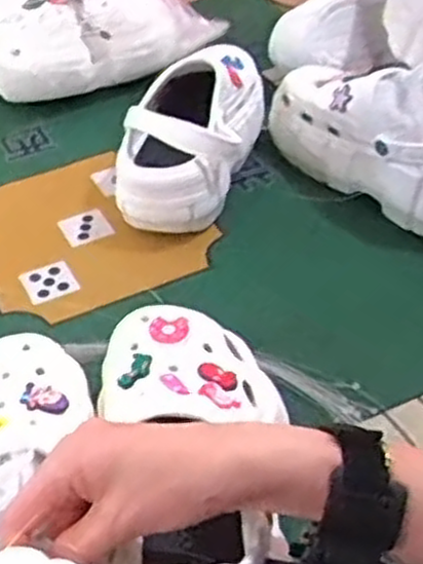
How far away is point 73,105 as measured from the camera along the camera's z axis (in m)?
0.93

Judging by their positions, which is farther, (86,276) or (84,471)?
(86,276)

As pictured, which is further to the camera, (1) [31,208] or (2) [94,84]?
(2) [94,84]

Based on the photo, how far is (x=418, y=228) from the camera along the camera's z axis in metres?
0.77

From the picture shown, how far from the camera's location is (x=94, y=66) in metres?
0.93

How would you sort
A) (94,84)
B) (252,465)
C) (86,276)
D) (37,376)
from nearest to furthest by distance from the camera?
(252,465) → (37,376) → (86,276) → (94,84)

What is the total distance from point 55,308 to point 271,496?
35.1cm

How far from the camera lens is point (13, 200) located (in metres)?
0.80

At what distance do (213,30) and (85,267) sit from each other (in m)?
0.37

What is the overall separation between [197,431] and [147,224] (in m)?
0.37

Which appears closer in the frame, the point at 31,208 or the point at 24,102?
the point at 31,208

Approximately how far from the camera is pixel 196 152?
719mm

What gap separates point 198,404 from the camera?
19.22 inches

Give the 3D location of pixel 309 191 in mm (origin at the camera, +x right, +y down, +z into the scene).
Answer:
(100, -93, 852)

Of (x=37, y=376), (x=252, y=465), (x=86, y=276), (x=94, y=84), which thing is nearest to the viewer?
(x=252, y=465)

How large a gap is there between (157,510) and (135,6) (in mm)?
709

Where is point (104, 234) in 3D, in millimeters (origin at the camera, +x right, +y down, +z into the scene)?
(-101, -44, 769)

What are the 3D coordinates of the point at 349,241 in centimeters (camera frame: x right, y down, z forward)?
(13.0, -3.8, 78.8)

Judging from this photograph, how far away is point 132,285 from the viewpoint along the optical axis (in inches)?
28.42

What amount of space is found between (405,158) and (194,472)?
44.5 centimetres

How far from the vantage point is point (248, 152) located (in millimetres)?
840

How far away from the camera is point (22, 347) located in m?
0.55
